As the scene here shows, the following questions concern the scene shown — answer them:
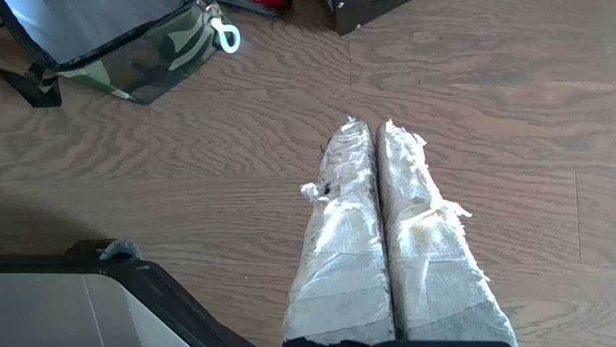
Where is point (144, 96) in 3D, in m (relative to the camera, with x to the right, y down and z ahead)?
(-0.238, -0.111, 0.637)

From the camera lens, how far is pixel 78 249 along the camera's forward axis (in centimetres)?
56.0

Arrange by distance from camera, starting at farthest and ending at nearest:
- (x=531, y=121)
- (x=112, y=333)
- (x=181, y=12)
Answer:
(x=531, y=121) → (x=181, y=12) → (x=112, y=333)

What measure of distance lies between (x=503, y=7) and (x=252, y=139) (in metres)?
0.42

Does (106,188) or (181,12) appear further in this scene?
(106,188)

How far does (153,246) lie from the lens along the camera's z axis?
0.65m

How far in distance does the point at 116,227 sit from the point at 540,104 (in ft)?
2.12

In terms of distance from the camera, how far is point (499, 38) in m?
0.61

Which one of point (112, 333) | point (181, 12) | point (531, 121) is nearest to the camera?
point (112, 333)

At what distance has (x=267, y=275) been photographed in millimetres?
629

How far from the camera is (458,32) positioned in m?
0.62

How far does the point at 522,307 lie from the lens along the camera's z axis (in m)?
0.58

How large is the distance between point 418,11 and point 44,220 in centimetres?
64.2

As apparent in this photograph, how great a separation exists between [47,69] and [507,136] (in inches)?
24.29

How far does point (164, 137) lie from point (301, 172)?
0.699 ft

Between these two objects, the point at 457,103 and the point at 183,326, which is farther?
the point at 457,103

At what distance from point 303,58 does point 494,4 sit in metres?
0.29

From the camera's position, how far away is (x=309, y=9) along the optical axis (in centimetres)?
64.5

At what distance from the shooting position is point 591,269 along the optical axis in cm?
57.7

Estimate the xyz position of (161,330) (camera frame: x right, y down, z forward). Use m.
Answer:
(-0.134, 0.143, 0.404)

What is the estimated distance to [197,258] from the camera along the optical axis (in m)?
0.64

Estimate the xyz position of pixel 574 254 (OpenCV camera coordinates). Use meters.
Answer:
(0.370, 0.113, 0.579)

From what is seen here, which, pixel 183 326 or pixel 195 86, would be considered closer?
pixel 183 326
